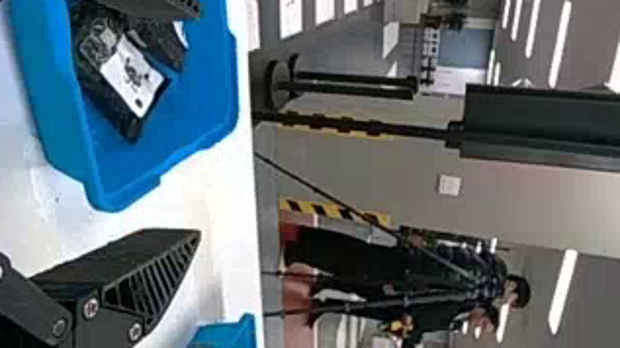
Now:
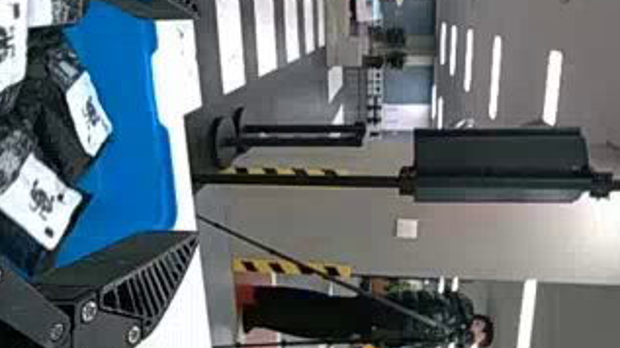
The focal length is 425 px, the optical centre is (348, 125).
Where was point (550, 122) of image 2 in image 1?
[614, 90]
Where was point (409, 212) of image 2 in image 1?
[454, 168]
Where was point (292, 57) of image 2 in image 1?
[349, 9]
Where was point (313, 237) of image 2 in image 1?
[357, 184]
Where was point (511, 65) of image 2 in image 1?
[579, 32]
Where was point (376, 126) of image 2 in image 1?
[428, 87]
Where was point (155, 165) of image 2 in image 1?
[226, 66]
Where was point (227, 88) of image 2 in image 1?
[284, 34]
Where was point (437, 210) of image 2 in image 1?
[482, 168]
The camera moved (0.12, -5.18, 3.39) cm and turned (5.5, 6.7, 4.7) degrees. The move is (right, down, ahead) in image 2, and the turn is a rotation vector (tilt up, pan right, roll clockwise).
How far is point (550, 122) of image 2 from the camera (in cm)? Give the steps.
In image 1: (614, 90)
Lens distortion: small
With the camera's turn undone = (614, 90) rotated by (-5.5, -6.7, -4.7) degrees = (546, 114)
Shift in y = 114 - 122 = -8 px, too small to triangulate
Depth by eye ≈ 429.1 cm
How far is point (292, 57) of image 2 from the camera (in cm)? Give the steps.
In image 1: (349, 9)
Lens distortion: small
With the camera's turn undone = (349, 9) rotated by (-5.5, -6.7, -4.7) degrees = (292, 53)
Shift in y = 53 - 57 = -4 px, too small to triangulate
Depth by eye ≈ 452.7 cm
